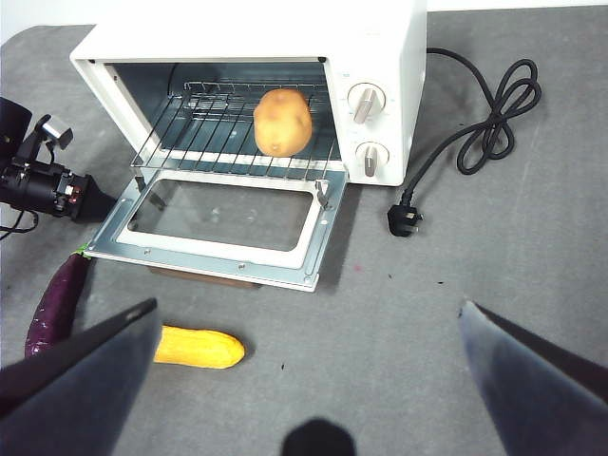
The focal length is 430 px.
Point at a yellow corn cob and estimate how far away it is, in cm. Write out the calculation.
Position in the image: (197, 347)
Edge pixels: (198, 367), (203, 329)
Size in pixels = √((203 − 198)² + (367 − 329)²) = 38 px
Real size ≈ 3.6 cm
Depth = focal length × real size ÷ size in pixels = 430 × 3.6 ÷ 38 = 40.7 cm
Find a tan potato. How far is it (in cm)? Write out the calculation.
Position in the image: (282, 123)
Edge pixels: (283, 87), (283, 157)
Size in pixels = 157 − 87 = 70 px
Real size ≈ 7.5 cm
Depth = focal length × real size ÷ size in pixels = 430 × 7.5 ÷ 70 = 46.1 cm
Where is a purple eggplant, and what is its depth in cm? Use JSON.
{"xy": [57, 305], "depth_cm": 48.6}
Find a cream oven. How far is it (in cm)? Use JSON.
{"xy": [380, 37], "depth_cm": 37.9}
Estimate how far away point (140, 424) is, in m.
0.423
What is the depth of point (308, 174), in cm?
52.4
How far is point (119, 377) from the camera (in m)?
0.105
